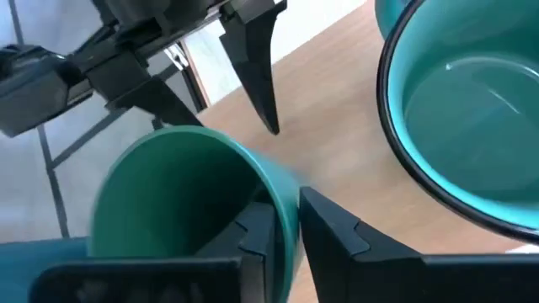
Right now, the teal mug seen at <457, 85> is 14 centimeters from the gripper tips.
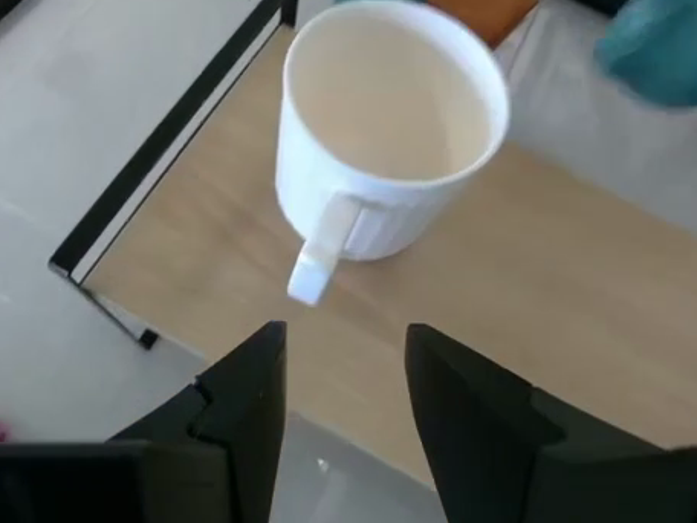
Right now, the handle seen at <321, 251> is 6 centimeters from the gripper tips.
